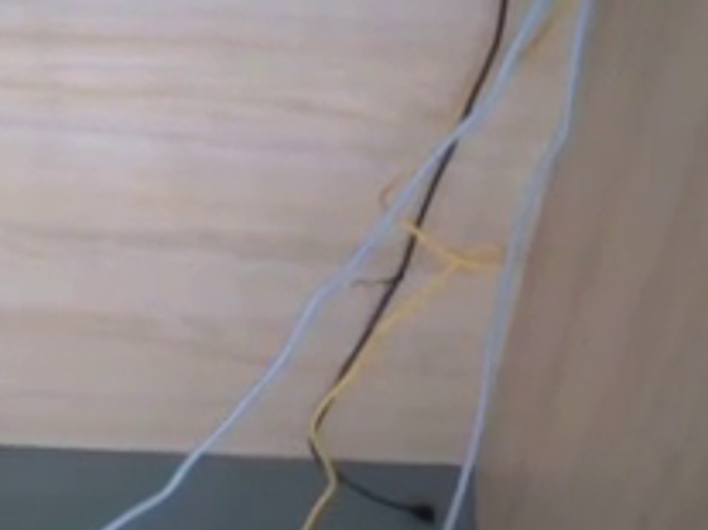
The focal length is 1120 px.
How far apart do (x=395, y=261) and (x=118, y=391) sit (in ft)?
1.08

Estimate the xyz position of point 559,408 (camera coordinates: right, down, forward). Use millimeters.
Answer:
(157, 111, 867)

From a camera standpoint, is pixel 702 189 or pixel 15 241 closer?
pixel 702 189

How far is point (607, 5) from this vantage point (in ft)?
2.67

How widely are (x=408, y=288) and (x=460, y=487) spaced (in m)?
0.26

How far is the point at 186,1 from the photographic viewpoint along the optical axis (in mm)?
866

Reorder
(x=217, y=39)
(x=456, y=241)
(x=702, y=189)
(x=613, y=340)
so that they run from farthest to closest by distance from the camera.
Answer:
(x=456, y=241), (x=217, y=39), (x=613, y=340), (x=702, y=189)

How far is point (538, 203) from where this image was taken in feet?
3.20

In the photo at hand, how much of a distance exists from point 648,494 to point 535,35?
1.204ft

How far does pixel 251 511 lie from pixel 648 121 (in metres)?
0.64

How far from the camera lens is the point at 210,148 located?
954 mm

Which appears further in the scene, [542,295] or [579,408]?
[542,295]

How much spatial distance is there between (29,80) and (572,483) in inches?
20.32

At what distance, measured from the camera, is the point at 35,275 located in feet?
3.46

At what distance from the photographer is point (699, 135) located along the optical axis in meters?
0.62

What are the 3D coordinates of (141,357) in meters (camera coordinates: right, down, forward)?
(-0.204, 0.093, 1.124)

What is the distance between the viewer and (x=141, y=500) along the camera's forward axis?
1.18 m

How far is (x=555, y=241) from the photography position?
92.1 cm

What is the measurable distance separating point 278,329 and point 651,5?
49.8 cm

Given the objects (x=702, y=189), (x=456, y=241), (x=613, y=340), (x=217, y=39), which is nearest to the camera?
(x=702, y=189)

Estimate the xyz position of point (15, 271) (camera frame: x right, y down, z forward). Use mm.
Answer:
(-305, 9, 1052)

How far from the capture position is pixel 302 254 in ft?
3.37

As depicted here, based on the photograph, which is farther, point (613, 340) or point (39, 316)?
point (39, 316)
